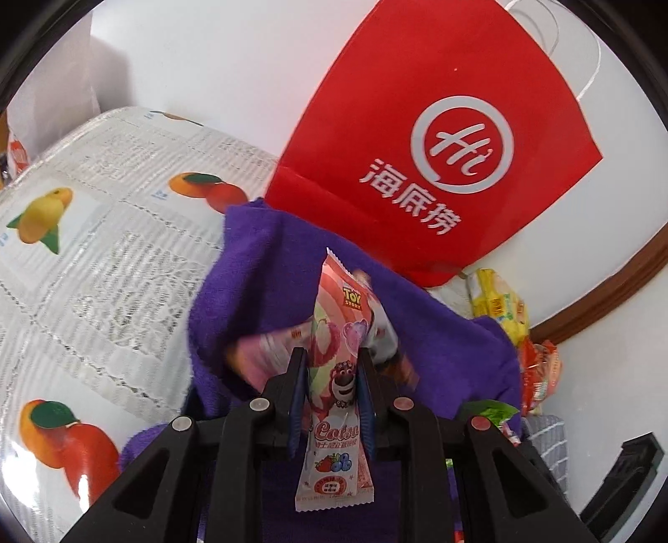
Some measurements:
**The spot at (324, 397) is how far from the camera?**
Approximately 10.0 centimetres.

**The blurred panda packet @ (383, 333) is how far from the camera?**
Approximately 12.6 centimetres.

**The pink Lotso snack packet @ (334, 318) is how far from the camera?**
Approximately 11.2 centimetres.

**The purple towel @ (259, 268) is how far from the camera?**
Approximately 15.6 centimetres.

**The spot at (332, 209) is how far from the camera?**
Approximately 22.0 centimetres.

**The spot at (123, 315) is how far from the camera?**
Approximately 11.9 centimetres.

